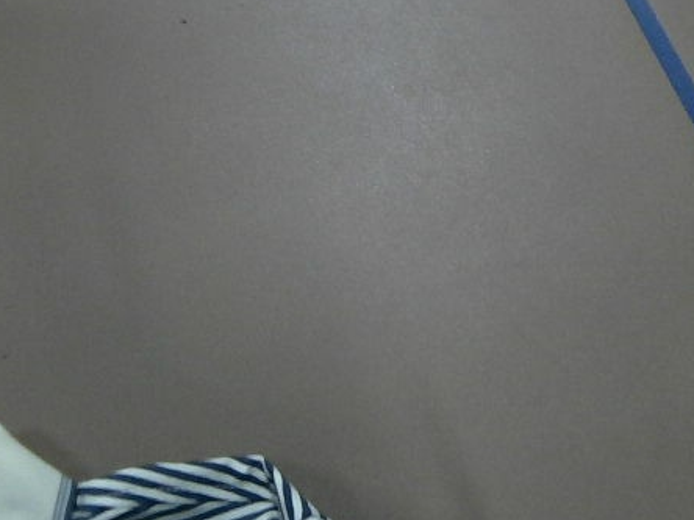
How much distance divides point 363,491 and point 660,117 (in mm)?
212

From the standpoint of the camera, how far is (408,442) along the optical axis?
291mm

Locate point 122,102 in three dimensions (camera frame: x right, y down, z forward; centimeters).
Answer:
(-10.7, -7.6, 34.5)

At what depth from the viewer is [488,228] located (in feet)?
1.039

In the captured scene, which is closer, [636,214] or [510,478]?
[510,478]

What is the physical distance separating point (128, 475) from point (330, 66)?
0.203 meters

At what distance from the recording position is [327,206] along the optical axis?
1.062 ft

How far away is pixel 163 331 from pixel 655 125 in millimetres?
239

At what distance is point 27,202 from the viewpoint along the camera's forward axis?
0.331 meters

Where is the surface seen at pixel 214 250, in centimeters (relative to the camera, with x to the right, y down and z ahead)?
(-5.8, -0.4, 32.0)

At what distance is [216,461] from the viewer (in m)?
0.286

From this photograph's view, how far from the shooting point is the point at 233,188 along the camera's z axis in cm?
32.9

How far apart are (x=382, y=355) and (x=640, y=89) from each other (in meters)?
0.174

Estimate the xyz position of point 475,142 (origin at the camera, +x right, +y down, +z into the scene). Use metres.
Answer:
(0.059, -0.054, 0.330)

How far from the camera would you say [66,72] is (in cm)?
35.2

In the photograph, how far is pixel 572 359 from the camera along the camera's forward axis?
29.8 cm

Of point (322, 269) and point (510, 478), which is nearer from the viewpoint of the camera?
point (510, 478)

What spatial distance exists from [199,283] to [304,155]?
7.5cm

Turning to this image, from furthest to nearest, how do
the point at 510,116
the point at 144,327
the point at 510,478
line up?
the point at 510,116
the point at 144,327
the point at 510,478

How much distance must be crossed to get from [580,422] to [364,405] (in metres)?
0.086

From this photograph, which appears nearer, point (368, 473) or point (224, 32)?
point (368, 473)

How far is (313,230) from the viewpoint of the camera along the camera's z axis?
0.321 m

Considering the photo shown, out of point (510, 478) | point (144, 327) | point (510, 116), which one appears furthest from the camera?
point (510, 116)
